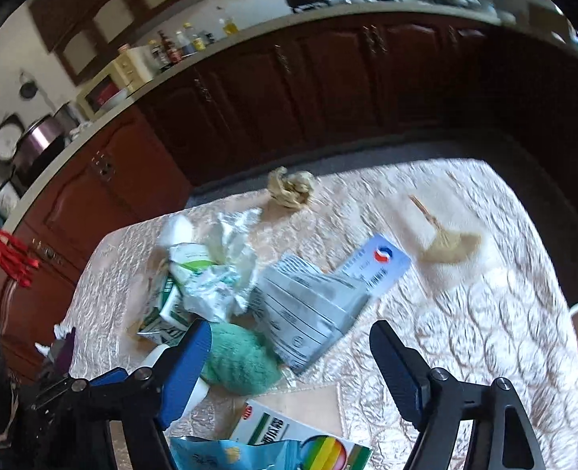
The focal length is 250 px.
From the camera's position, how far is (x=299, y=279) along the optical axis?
0.585ft

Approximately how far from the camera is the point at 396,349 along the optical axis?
0.078 metres

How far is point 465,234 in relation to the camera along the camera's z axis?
21.4 centimetres

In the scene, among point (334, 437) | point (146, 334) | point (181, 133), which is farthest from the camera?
point (181, 133)

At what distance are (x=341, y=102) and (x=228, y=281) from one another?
1.146 m

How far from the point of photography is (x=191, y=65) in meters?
0.889

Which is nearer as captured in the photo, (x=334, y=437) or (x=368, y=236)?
(x=334, y=437)

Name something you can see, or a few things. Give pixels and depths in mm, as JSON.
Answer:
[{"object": "medicine box", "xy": [295, 434], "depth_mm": 128}, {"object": "tan scrap", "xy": [447, 243], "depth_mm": 215}, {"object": "crumpled brown paper ball", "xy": [291, 189], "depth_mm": 301}, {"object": "blue-white card", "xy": [379, 263], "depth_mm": 226}, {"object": "blue snack bag", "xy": [235, 467], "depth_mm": 92}]

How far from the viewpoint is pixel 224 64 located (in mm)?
905

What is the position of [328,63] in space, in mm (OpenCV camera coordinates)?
(179, -789, 914)

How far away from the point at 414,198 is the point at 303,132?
3.438ft

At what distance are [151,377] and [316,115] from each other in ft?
4.111

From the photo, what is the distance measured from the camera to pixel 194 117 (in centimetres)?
110.4

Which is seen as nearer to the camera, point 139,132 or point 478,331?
point 478,331

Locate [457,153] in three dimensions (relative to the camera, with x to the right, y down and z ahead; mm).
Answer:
(896, -458, 1046)

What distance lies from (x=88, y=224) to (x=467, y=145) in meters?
1.872

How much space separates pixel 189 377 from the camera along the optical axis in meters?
0.079

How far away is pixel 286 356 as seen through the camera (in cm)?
14.2
